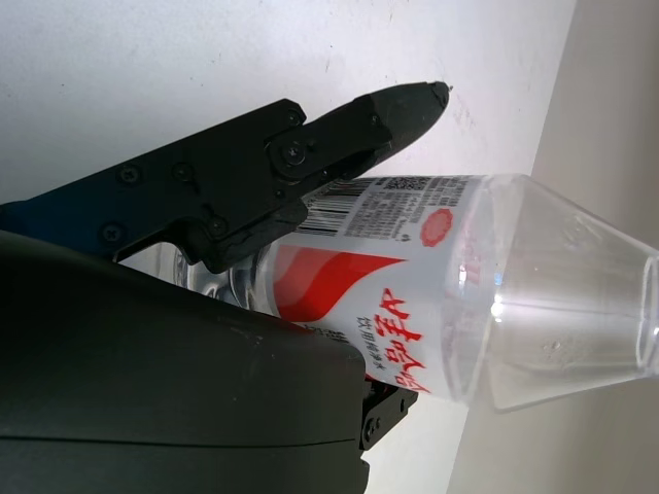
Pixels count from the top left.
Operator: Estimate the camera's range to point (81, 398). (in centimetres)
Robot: It's roughly 4.4cm from the lens.
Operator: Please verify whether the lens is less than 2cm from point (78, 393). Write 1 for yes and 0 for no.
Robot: 0
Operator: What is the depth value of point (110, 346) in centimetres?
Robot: Roughly 4.7cm from the viewpoint.
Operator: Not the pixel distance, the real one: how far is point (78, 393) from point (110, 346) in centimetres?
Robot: ~0.7cm
